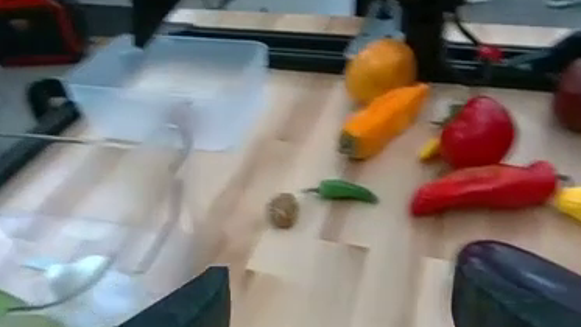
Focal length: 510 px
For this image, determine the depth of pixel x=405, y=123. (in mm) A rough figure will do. 515 mm.
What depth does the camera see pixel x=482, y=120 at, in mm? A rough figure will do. 432 mm.
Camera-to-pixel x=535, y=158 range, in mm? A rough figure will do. 469 mm.
